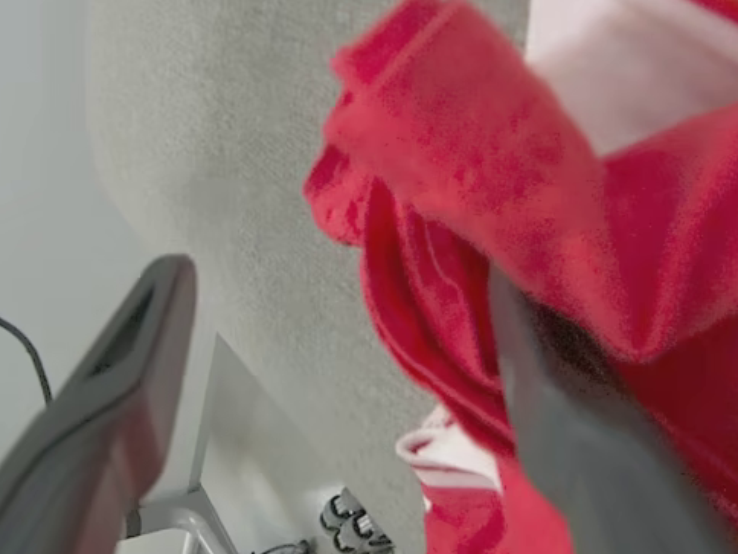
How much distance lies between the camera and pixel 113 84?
40.8cm

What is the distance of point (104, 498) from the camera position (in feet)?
0.24

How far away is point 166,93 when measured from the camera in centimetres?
33.9

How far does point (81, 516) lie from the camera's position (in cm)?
7.0

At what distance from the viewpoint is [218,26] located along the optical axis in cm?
28.7
